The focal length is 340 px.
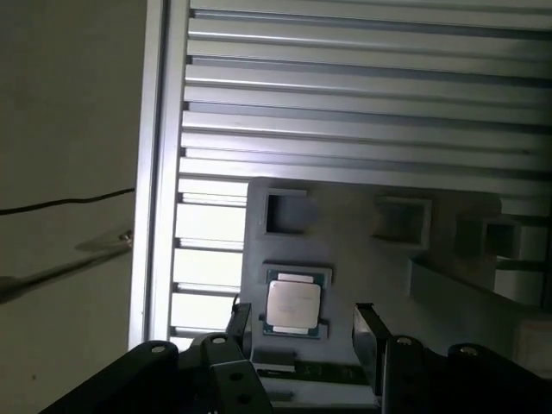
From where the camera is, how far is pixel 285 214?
29.0cm

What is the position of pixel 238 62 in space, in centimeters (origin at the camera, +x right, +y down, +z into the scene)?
(-3.3, -12.8, 29.3)

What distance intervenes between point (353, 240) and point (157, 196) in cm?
17.5

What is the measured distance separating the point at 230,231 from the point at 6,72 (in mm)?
1236

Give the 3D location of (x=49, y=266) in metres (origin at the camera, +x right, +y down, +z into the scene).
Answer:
(-0.750, 0.181, 1.113)

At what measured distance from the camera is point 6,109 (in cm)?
109.0

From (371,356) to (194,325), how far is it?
0.214m

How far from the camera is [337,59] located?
0.955 feet

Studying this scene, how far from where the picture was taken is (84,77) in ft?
3.562

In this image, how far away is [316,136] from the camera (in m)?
0.295

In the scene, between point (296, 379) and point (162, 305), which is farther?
point (162, 305)

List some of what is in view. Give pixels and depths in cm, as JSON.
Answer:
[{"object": "cpu", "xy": [293, 304], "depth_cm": 27.8}]

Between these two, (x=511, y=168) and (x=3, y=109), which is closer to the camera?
(x=511, y=168)

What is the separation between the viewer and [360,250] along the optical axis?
291mm

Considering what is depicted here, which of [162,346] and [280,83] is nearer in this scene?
[162,346]

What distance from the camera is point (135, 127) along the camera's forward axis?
1.092 metres

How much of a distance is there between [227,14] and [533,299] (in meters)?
0.365

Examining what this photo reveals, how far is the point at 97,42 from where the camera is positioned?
3.549ft
